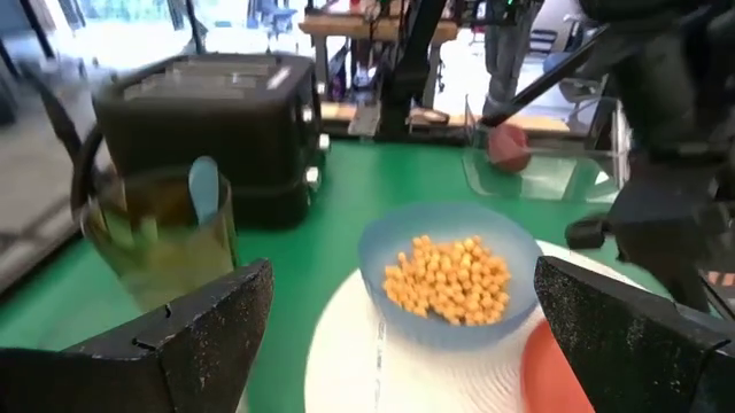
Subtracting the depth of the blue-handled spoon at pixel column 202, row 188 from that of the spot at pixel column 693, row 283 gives 4.7 centimeters.
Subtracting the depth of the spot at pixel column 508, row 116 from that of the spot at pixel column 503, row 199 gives -8.4 centimeters.
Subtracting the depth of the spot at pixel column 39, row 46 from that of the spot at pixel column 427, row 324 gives -314.8 centimeters.
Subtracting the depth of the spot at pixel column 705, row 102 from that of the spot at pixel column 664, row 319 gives -15.1 centimeters.
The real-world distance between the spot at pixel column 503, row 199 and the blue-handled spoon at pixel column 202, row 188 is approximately 45.1 centimeters.
